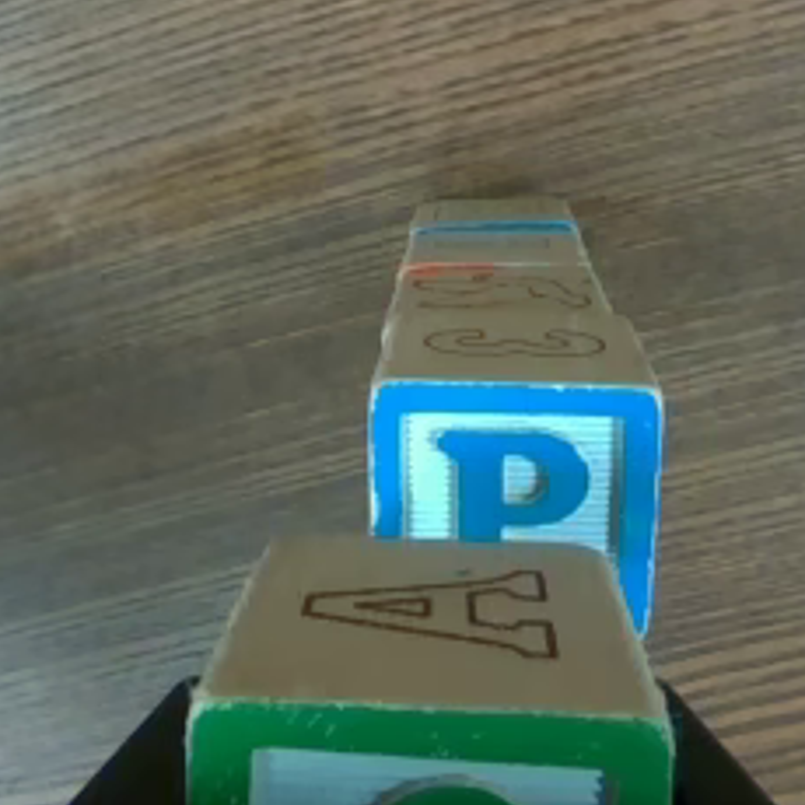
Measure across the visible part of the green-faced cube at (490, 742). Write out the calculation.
Actual span: about 3.1 cm
Edge pixels: (190, 742), (670, 742)
Apparent span = 670 - 190 = 480 px
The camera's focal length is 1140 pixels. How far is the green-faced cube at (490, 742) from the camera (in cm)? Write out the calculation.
Depth = focal length * actual span / apparent span = 1140 * 3.1 / 480 = 7.4 cm
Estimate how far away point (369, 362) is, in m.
0.24
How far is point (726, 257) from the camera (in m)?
0.23
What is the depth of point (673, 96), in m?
0.22
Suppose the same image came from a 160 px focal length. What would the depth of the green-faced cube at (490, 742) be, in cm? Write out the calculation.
Depth = focal length * actual span / apparent span = 160 * 3.1 / 480 = 1.0 cm
